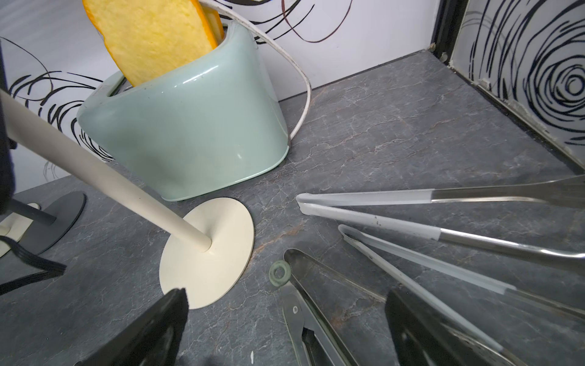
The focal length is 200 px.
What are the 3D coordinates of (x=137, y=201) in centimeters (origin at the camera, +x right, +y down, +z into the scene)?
(-12.8, 1.5, 17.6)

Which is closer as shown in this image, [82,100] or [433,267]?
[433,267]

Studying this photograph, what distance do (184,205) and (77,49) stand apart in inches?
13.31

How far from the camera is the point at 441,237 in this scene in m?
0.189

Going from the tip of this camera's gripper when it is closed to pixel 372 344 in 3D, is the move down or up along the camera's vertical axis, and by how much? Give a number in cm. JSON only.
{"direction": "down", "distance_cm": 7.8}

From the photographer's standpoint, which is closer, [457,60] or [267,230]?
[267,230]

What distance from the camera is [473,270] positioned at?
18.0 centimetres

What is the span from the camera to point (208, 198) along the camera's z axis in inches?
13.00

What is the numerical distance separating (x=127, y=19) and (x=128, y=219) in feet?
0.956

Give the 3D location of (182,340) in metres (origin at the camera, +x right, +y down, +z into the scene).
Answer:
(-0.112, 0.160, 0.221)

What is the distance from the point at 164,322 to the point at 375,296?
0.174 metres

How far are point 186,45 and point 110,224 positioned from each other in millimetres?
332

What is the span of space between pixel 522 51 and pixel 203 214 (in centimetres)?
49.0

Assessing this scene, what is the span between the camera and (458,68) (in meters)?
0.389

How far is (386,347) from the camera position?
0.170m

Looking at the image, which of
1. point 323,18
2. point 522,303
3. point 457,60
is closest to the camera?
point 522,303

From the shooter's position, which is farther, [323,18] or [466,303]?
[323,18]

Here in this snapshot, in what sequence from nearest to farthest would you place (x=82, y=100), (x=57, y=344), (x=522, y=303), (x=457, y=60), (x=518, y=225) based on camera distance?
(x=522, y=303), (x=518, y=225), (x=57, y=344), (x=457, y=60), (x=82, y=100)

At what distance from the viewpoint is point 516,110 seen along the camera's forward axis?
30.0 centimetres

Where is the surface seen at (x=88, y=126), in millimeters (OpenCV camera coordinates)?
(-221, -58, 228)

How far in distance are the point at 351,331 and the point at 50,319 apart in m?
0.413

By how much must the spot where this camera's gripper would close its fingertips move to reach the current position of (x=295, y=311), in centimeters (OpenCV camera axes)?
(0.8, 5.8, 8.9)

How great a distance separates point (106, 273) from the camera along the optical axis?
1.002 feet

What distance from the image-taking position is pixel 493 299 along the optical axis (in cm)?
16.6

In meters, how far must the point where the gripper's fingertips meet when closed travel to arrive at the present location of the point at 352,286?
0.133

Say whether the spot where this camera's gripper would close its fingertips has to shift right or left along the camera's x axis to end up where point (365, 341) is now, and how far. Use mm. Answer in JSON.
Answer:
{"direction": "right", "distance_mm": 67}

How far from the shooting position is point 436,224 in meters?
0.210
